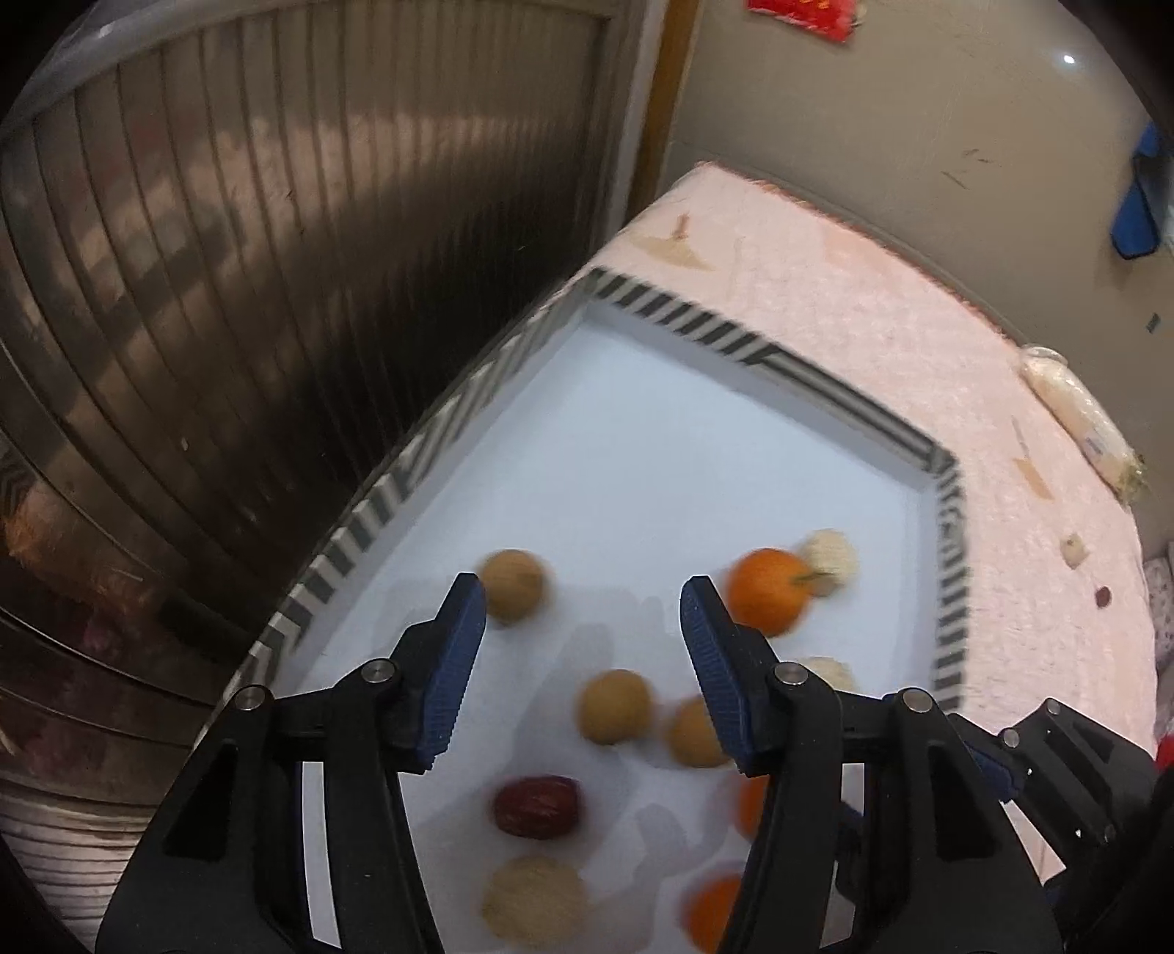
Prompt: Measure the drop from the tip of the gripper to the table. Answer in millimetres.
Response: approx. 24 mm

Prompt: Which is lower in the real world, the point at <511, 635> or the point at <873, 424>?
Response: the point at <511, 635>

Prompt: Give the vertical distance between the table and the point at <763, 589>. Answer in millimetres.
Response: approx. 27 mm

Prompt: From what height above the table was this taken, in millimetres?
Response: approx. 152 mm

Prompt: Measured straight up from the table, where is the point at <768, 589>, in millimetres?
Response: approx. 28 mm

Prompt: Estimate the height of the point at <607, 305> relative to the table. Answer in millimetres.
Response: approx. 18 mm

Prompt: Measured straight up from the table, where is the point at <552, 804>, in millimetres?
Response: approx. 16 mm

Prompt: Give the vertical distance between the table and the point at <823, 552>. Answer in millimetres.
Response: approx. 17 mm

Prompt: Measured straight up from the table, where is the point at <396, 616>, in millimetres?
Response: approx. 0 mm

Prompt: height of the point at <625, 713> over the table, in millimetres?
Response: approx. 20 mm

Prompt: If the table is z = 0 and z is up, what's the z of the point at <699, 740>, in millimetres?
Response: approx. 19 mm

